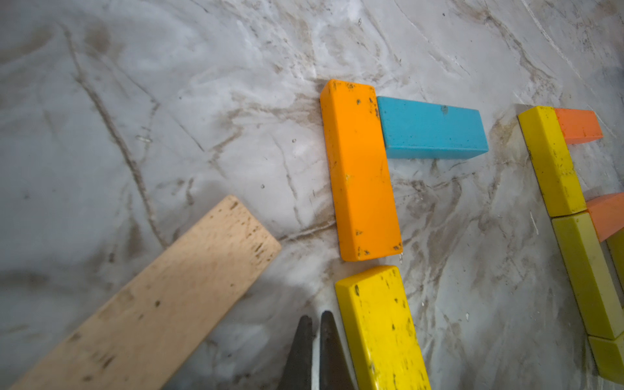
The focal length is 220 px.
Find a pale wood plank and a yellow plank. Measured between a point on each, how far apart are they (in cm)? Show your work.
Pale wood plank: pixel (161, 304), depth ≈ 7.0 cm
Yellow plank: pixel (382, 331), depth ≈ 9.6 cm
Gap in the image plane ≈ 8.3 cm
Depth gap = 9.6 − 7.0 = 2.6 cm
Straight-line distance = √(gap in the image plane² + depth gap²) = √(8.3² + 2.6²) = 8.7 cm
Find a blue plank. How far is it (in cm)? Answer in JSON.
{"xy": [432, 130], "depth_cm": 13.3}
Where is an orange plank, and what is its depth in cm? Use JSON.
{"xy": [359, 168], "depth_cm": 10.9}
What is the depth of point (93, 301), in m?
0.075
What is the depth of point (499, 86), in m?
0.201
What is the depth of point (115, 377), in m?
0.063
